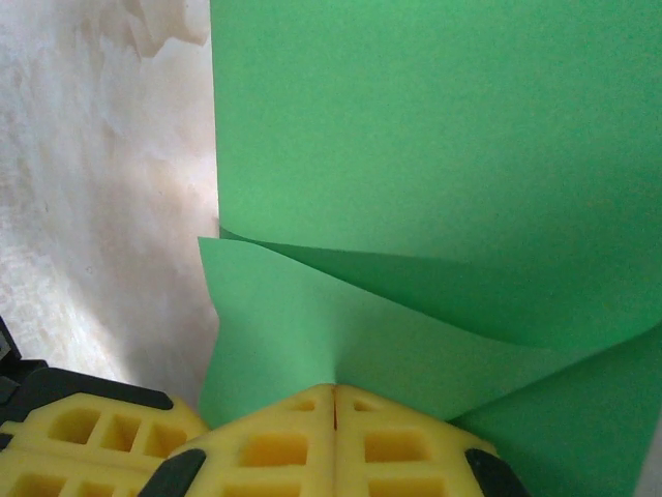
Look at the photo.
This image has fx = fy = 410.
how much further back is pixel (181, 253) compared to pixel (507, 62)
7.2 cm
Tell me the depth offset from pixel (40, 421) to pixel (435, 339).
-3.2 cm
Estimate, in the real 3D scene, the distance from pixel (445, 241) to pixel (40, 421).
11.0 cm
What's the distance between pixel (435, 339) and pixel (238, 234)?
5.9 cm
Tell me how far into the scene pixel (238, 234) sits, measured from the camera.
10.7 cm
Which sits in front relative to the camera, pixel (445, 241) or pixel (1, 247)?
pixel (445, 241)
